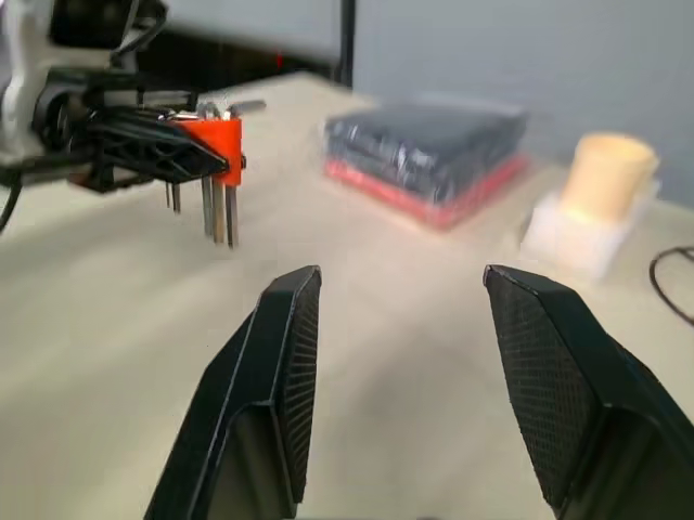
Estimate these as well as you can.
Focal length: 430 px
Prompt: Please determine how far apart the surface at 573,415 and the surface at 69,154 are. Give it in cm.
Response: Somewhere around 22.1 centimeters.

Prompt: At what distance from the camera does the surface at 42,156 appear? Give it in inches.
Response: 7.8 inches.

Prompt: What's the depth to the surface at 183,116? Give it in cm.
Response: The camera is 19.3 centimeters from the surface at 183,116.

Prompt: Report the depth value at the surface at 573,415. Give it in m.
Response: Depth: 0.063 meters.

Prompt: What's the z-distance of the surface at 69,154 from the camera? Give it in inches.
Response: It's 7.8 inches away.

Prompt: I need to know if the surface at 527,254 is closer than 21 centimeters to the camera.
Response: No

